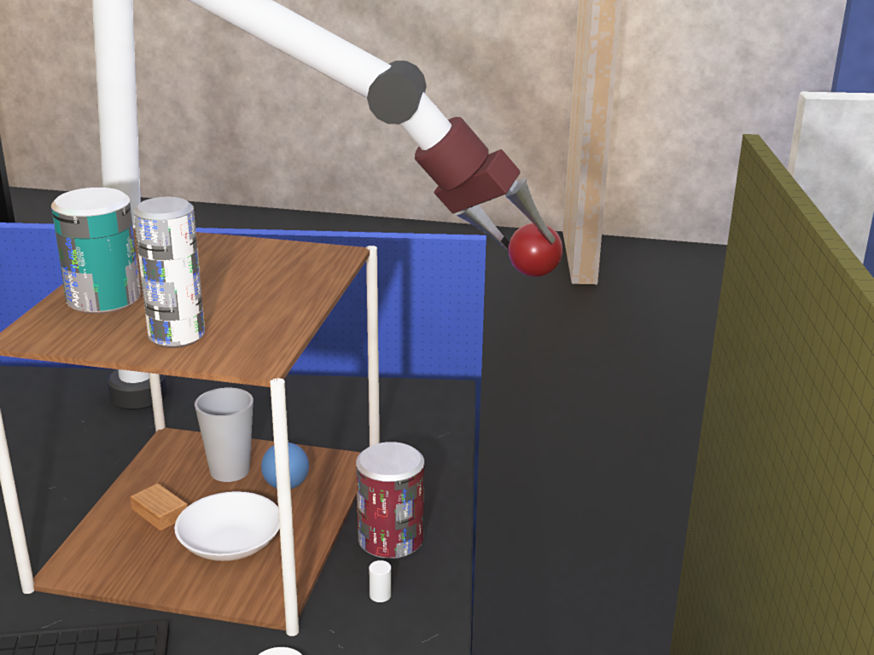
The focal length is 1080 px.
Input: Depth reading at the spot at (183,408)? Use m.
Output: approximately 1.48 metres
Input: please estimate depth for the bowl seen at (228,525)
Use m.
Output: approximately 1.23 metres
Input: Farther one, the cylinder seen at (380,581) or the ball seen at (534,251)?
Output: the ball
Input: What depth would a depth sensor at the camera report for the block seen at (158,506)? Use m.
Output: approximately 1.23 metres
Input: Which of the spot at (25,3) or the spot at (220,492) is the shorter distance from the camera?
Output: the spot at (220,492)
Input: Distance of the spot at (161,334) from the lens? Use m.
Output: approximately 1.01 metres
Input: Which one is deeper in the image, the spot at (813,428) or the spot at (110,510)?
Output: the spot at (110,510)
